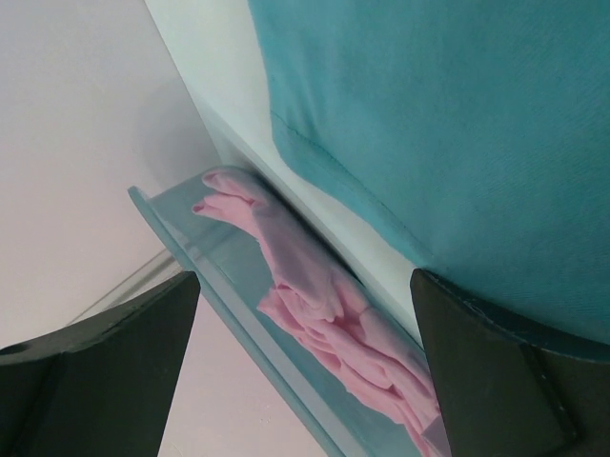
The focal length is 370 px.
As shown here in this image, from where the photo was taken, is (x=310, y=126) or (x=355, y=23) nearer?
(x=355, y=23)

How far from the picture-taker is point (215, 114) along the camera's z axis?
0.887 feet

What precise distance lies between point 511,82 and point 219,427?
0.44 meters

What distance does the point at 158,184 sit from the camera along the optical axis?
1.157 feet

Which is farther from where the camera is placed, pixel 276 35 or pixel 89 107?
pixel 89 107

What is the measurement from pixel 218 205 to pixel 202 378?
22.3cm

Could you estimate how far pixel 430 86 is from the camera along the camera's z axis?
7.8 centimetres

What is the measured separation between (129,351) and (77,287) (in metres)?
0.34

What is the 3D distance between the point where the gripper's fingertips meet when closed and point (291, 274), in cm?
9.0

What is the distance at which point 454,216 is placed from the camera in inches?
4.02

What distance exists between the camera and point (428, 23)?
0.222ft

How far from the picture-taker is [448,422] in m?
0.11

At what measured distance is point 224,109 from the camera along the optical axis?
238mm

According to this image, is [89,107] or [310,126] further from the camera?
[89,107]

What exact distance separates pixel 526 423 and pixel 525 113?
59 millimetres

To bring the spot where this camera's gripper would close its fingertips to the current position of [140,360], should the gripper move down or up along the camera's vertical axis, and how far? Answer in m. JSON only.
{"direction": "down", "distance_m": 0.019}

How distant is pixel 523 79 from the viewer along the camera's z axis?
6.0 cm

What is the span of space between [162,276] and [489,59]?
445 mm

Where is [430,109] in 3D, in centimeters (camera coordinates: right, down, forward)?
(2.7, -2.5, 8.3)

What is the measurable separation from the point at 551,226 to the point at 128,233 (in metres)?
0.37

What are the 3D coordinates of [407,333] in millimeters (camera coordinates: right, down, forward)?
(64, 71, 237)

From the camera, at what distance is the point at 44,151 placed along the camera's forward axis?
24.5 centimetres

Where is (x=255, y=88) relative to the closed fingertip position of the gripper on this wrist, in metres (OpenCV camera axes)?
(-0.021, -0.077, 0.016)

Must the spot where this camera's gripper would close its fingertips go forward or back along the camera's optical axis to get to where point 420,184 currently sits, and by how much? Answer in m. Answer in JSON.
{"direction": "back", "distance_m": 0.045}

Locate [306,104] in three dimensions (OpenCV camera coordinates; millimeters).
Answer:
(0, -39, 123)

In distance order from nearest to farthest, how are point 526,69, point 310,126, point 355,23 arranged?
point 526,69
point 355,23
point 310,126

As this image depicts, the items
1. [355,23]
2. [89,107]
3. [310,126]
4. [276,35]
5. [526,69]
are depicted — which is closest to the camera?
[526,69]
